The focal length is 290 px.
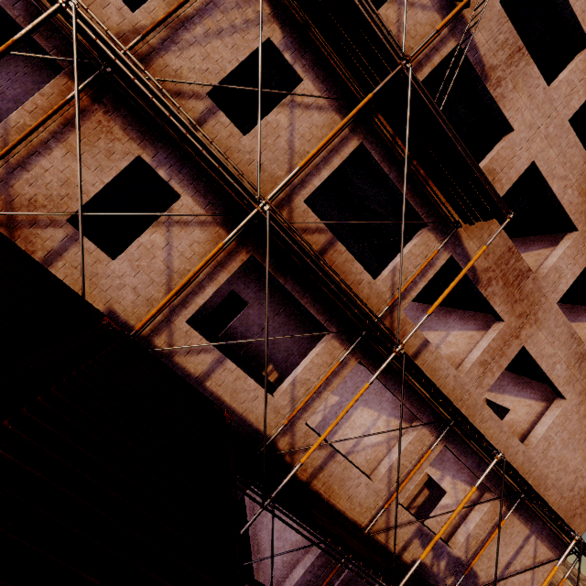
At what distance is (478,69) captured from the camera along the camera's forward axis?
8.10 metres

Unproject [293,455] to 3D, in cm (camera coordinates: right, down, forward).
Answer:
(1, 423, 762)

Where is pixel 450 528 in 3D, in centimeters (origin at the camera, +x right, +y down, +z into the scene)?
(541, 812, 1009)

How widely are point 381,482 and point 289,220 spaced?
7731 millimetres

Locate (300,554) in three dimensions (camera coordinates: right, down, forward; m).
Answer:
(0.24, 7.90, 8.85)

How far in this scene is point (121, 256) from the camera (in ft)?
20.6

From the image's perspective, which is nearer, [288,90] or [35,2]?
[35,2]

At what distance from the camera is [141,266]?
6395 mm

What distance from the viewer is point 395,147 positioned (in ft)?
24.3

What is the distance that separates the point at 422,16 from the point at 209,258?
851cm

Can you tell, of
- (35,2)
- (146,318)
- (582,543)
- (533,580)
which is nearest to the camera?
(146,318)

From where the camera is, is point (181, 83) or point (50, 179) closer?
point (50, 179)

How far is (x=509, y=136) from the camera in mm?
8523

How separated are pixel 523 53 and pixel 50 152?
40.8 ft

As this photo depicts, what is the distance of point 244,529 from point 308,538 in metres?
1.36

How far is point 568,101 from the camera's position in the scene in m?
8.96

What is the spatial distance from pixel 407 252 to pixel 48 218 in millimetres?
8330

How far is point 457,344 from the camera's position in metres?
10.3

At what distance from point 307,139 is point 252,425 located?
7.13 m

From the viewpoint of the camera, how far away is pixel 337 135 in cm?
700

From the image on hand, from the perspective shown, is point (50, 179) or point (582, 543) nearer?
point (50, 179)

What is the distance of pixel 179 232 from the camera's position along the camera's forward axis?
6.53 m

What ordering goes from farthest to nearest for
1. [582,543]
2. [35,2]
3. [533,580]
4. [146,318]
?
[533,580], [582,543], [35,2], [146,318]
